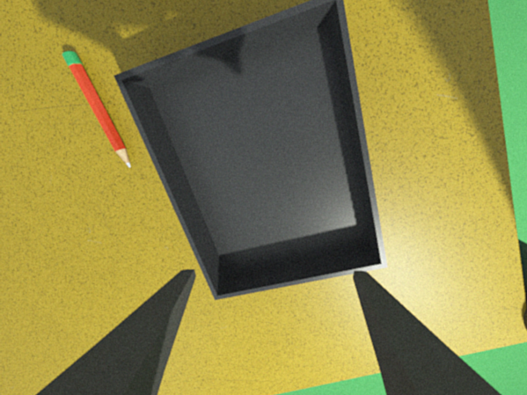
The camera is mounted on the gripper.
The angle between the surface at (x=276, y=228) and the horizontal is 0°.
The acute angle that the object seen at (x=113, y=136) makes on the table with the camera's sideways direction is 70°.
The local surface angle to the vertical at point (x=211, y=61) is 2°.
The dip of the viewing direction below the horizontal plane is 71°.
